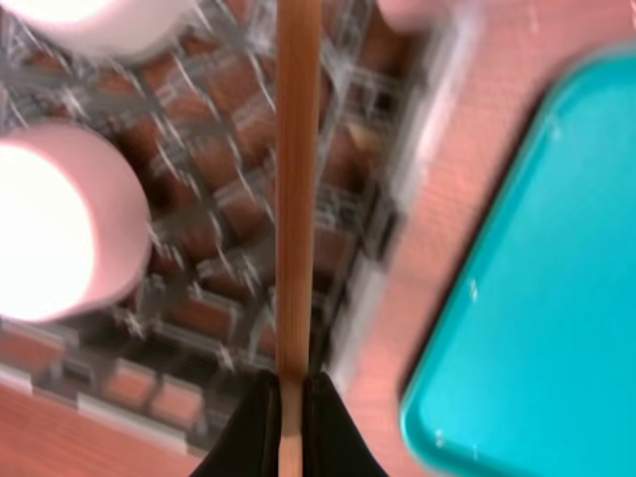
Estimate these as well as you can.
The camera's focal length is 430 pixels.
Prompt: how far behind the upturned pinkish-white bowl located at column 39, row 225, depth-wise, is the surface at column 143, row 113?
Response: 0.049 m

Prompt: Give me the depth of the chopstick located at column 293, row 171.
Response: 0.073 m

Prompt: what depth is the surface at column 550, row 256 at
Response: 0.288 m

